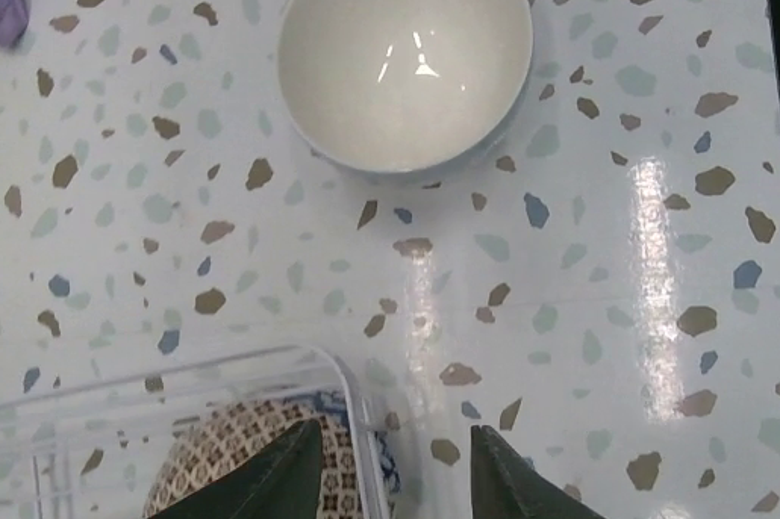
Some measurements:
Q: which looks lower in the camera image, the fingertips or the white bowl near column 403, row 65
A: the fingertips
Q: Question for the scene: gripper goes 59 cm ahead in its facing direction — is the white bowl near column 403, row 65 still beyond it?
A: no
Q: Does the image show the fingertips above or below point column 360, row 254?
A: below
